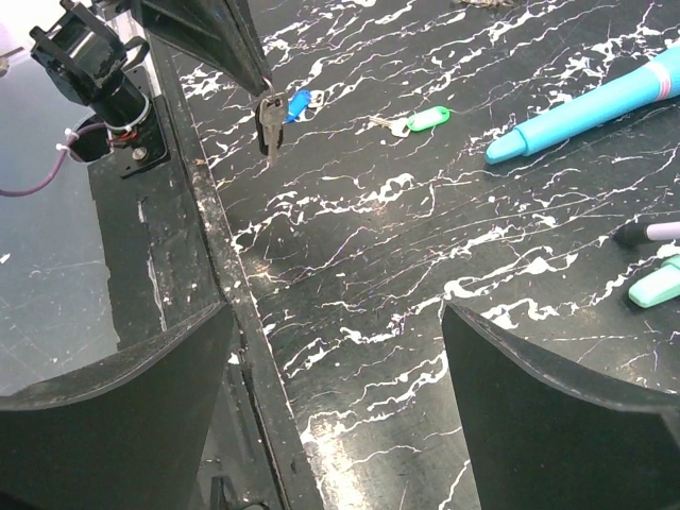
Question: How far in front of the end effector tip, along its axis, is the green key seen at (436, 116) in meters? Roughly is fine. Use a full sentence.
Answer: Looking down the gripper's axis, the fingertips are behind the green key seen at (436, 116) by 0.34 meters.

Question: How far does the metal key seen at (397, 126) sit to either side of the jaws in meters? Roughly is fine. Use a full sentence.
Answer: The horizontal offset in the image from the tool tip to the metal key seen at (397, 126) is 0.07 meters right.

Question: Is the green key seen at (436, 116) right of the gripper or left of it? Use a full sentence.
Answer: Relative to the end effector, the green key seen at (436, 116) falls on the right.

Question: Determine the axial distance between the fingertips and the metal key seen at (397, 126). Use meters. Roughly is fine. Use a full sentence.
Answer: Only counting the approach direction, the metal key seen at (397, 126) is forward of the fingertip plane by 0.34 meters.

